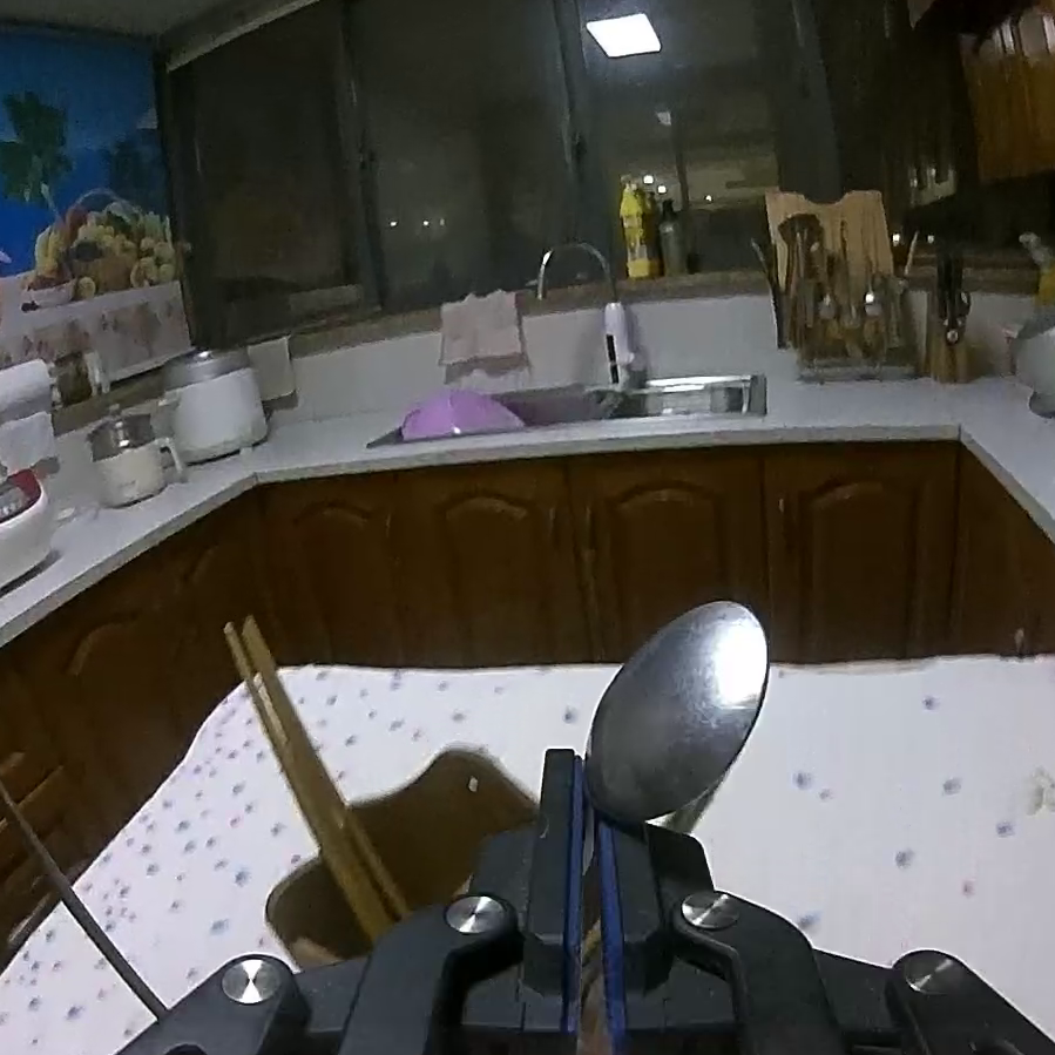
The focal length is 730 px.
### In an unaltered print of this photo, which half, left or right, should you tell a friend to check for the rice cooker seen at [214, 404]?
Left

### Which direction, left or right, would the spoon seen at [677, 711] need to go to end up on the other side of the rice cooker seen at [214, 404] as seen by the camera?
Left

